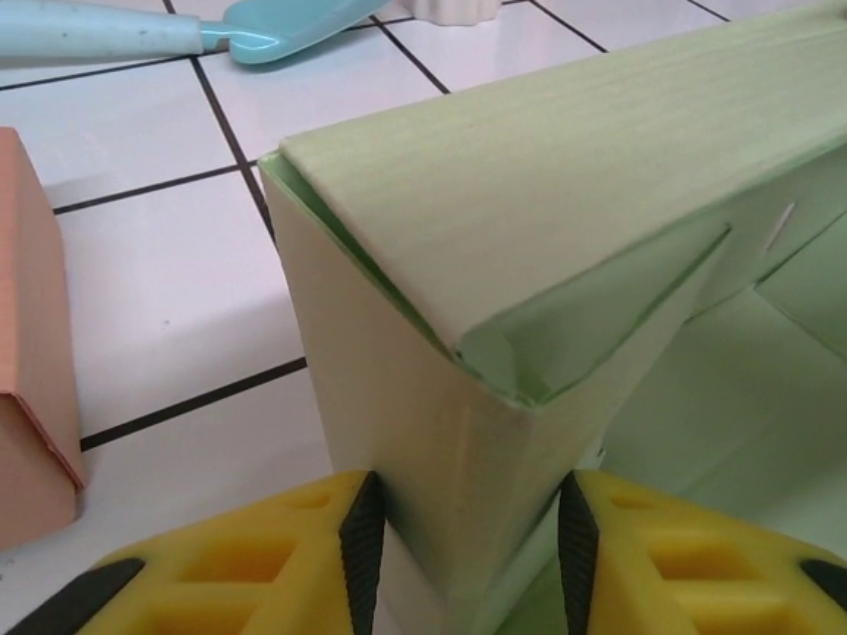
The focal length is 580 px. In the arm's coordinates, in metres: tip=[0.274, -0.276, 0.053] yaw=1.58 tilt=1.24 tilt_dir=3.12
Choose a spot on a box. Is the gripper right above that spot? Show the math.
Box: pixel (582, 181)
Spot straight below the gripper: (470, 497)
Error right in the picture ≈ 0.007 m
Error up in the picture ≈ 0.009 m
Picture right, in the arm's axes = (cos(yaw), sin(yaw)) = (cos(1.58), sin(1.58)) = (-0.009, 1.000)
Picture up, in the arm's axes = (-sin(yaw), cos(yaw)) = (-1.000, -0.009)
Move = error right × picture right + error up × picture up = 0.007 × (-0.009, 1.000) + 0.009 × (-1.000, -0.009) = (-0.009, 0.007) m
Target = tip + move = (0.274, -0.276) + (-0.009, 0.007) = (0.265, -0.269) m
Distance to move = √((-0.009)² + 0.007²) = 0.011 m
Lined up (within 0.02 m)? 0.011 < 0.02, so yes
